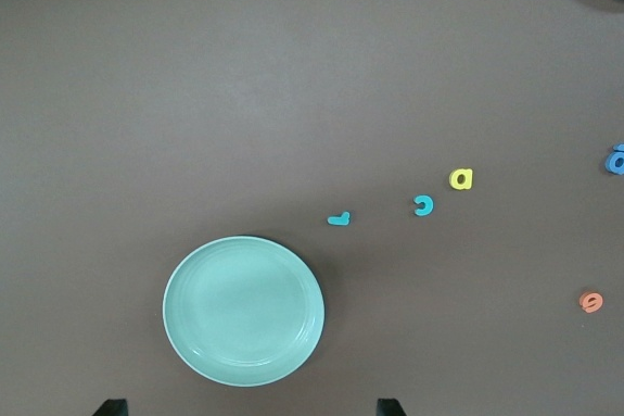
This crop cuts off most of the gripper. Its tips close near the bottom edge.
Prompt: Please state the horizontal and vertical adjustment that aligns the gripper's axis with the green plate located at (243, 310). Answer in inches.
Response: Left by 1.5 inches; down by 1.9 inches.

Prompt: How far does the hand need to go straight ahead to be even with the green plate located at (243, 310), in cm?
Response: About 37.1 centimetres.

